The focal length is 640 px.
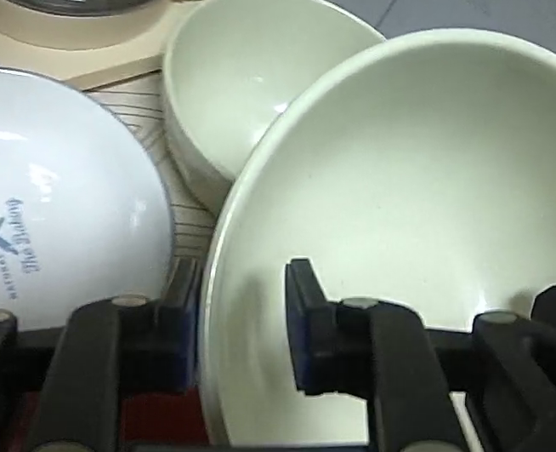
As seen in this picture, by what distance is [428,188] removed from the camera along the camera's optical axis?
19.4 centimetres

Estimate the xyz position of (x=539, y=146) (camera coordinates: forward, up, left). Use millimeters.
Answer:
(180, 22, -79)

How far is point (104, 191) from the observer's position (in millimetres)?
311

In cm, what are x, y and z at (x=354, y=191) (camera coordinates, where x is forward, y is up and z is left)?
(18.5, 1.0, -2.2)

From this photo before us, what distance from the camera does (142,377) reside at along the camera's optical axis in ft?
0.353

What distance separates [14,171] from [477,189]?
0.743 feet

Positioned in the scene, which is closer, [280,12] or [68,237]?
[68,237]

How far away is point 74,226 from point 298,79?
16.0cm

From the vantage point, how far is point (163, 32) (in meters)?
0.365

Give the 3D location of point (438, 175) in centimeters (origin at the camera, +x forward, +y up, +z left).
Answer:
(19.2, 1.5, -5.0)

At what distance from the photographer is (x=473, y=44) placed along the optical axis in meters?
0.152

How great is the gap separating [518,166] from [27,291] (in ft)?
0.724

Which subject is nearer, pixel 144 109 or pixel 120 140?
pixel 120 140

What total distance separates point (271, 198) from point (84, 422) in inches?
3.75

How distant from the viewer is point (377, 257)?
0.652 ft

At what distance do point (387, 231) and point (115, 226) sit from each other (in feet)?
0.525

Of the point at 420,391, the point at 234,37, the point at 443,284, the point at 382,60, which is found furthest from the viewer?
the point at 234,37

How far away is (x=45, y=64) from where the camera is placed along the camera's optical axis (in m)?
0.322

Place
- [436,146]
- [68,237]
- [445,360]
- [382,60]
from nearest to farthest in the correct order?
1. [445,360]
2. [382,60]
3. [436,146]
4. [68,237]

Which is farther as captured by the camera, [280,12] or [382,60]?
[280,12]

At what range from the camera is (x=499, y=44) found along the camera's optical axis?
15.3 centimetres

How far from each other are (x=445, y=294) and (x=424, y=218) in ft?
0.094

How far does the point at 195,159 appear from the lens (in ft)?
0.910
